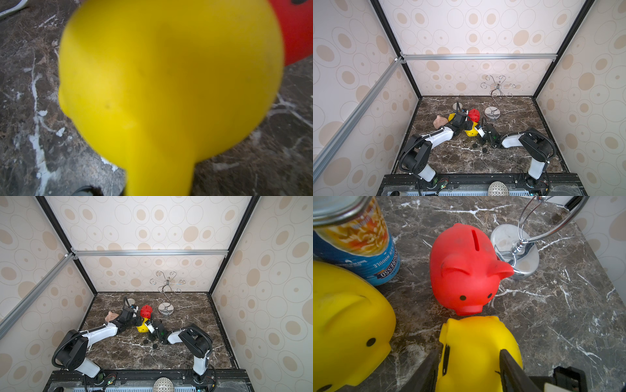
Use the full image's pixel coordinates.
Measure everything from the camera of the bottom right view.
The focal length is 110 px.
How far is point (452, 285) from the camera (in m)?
0.121
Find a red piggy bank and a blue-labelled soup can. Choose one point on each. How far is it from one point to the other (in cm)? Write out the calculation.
Red piggy bank: pixel (461, 268), depth ≈ 10.4 cm
Blue-labelled soup can: pixel (355, 238), depth ≈ 10.2 cm
Offset in the image plane ≈ 10.3 cm
Depth offset = 10.4 − 10.2 = 0.2 cm
Distance = √(offset in the image plane² + depth offset²) = √(10.3² + 0.2²) = 10.3 cm
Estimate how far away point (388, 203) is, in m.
0.225
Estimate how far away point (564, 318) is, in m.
0.281
